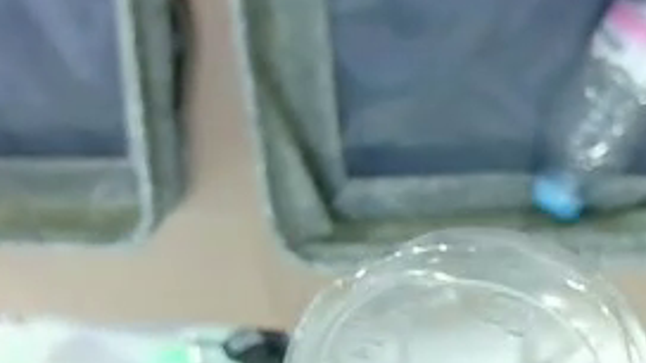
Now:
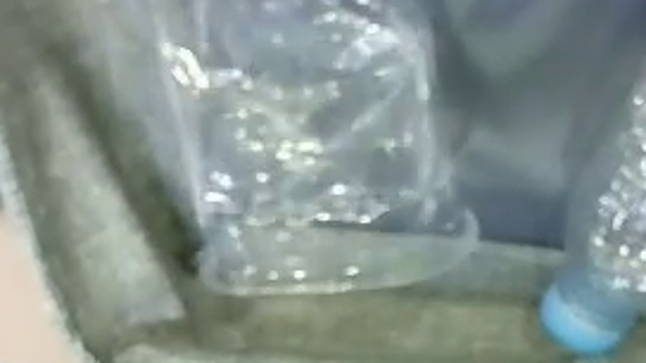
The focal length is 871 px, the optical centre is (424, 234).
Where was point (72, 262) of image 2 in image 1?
[276, 189]
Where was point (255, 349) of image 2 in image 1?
[382, 241]
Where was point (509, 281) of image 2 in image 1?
[524, 197]
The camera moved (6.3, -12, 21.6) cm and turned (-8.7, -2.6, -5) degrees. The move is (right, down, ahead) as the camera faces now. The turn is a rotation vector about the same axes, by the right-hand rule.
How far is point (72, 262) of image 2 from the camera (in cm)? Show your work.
Same point in image 1: (276, 189)
Lens distortion: too large to triangulate
Depth by eye ≈ 28.4 cm
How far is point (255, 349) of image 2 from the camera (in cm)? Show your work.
Same point in image 1: (382, 241)
Lens distortion: small
Without the rotation = (382, 241) rotated by (8.7, 2.6, 5) degrees = (427, 106)
Parallax in y = 106 - 349 = -243 px
Pixels from centre = 106 - 234 = -128 px
Depth = (focal length × move down - pixels from centre × move ahead) / parallax = (871 × (-12) - (-128) × 21.6) / (-243) = (-10452 - (-2764.8)) / (-243) = -7687.2 / (-243) = 31.6 cm
